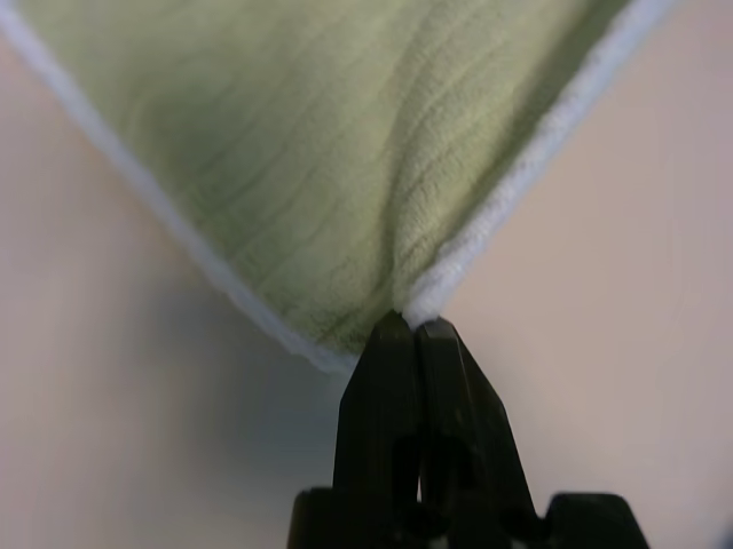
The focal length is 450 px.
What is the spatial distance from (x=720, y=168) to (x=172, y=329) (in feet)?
0.65

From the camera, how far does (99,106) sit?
0.410 ft

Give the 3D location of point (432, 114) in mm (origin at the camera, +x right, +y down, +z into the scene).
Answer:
(19, -46, 127)

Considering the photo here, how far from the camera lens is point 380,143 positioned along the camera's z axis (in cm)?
12.8

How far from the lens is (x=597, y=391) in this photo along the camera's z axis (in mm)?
162

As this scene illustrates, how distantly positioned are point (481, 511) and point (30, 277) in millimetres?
144

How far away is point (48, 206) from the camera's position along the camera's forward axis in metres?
0.14

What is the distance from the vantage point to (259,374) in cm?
14.7

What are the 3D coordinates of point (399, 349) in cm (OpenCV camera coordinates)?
(0.7, 1.4, 9.3)

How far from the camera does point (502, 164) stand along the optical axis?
0.13 metres

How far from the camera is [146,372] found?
143mm

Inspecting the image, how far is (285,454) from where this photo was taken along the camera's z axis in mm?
149

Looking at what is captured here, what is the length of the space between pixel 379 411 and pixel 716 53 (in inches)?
7.02

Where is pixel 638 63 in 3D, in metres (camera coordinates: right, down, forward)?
(0.095, -0.075, 0.156)

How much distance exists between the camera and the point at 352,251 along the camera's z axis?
0.418ft

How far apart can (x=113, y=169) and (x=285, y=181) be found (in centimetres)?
5.2

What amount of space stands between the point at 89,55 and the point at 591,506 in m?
0.15

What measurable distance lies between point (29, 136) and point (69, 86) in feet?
0.07
